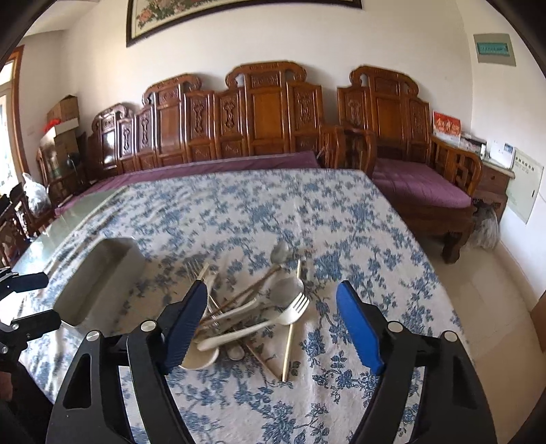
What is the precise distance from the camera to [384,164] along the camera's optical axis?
101.3 cm

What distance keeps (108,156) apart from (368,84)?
2143 mm

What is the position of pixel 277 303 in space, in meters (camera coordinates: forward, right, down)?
(0.274, 0.008, 0.099)

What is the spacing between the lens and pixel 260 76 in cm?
107.7

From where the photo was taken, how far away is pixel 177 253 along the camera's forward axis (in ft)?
1.223

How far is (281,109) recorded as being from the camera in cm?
115.8

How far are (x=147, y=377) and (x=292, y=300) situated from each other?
0.243 m

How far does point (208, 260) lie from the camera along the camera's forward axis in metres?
0.356

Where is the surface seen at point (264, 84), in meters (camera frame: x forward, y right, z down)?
(1.102, -0.044, -0.925)

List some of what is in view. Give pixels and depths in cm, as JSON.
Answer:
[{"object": "blue-flowered cloth", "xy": [341, 218], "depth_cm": 43.6}, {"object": "utensils", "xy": [247, 331], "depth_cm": 23.0}]

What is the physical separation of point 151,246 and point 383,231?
48.5 centimetres

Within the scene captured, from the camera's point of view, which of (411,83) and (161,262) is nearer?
(161,262)

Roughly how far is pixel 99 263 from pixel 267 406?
40.5 centimetres

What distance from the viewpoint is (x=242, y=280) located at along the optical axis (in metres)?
0.314

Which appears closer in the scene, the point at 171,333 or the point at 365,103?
the point at 171,333

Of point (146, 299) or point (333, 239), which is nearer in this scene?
point (146, 299)

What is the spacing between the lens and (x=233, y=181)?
647mm

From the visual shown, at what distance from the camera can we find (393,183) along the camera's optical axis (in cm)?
77.8
